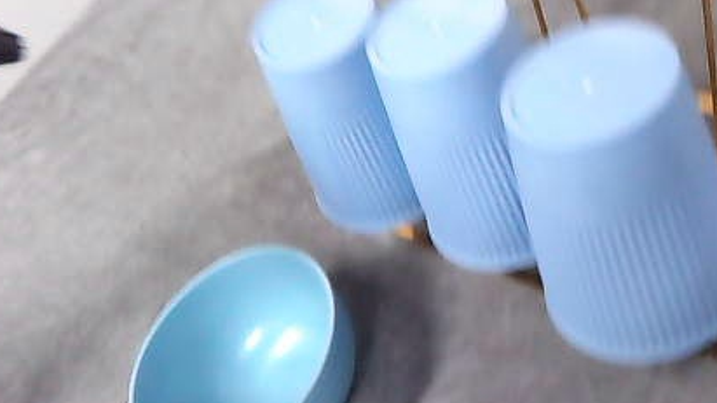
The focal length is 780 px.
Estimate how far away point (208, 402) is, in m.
0.42
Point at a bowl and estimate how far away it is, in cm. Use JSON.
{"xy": [241, 375], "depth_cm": 42.8}
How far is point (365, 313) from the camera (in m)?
0.43
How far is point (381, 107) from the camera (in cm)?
34.4
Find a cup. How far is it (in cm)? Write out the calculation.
Location: (644, 253)
Endpoints: (556, 33), (679, 356)
Size in pixels = √((679 - 556)² + (356 - 33)²) = 346 px
Actual size ≈ 11.9 cm
Distance from the camera = focal length × actual size / size in pixels = 780 × 11.9 / 346 = 26.8 cm
